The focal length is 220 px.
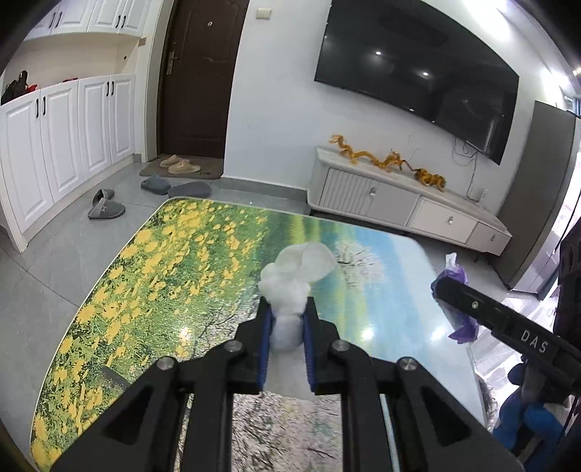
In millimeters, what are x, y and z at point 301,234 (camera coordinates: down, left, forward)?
(-20, -25, 415)

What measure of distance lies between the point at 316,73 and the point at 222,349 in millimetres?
1346

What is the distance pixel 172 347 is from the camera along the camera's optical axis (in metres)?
0.205

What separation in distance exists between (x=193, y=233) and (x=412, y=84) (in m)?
1.427

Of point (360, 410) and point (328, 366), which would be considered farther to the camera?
point (328, 366)

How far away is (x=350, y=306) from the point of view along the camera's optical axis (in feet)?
0.978

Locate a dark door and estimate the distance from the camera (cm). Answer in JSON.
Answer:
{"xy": [203, 80], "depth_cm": 153.9}

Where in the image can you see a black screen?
(417, 72)

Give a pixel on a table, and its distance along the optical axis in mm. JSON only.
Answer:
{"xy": [152, 254], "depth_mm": 307}

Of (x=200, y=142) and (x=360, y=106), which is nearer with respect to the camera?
(x=360, y=106)

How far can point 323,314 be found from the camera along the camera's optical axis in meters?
0.281

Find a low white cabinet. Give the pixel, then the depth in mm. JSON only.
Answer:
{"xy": [399, 203], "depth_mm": 1186}

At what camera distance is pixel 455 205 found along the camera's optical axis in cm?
114.8

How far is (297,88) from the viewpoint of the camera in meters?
1.094

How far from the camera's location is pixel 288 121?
123.1 centimetres

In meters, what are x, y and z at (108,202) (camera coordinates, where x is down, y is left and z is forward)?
(-0.262, 1.113, 1.041)

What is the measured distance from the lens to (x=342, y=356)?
7.1 cm

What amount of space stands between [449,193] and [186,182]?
1.961 metres

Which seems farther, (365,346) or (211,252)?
(211,252)

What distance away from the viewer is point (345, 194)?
1181 millimetres

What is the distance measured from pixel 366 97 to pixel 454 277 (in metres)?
1.354
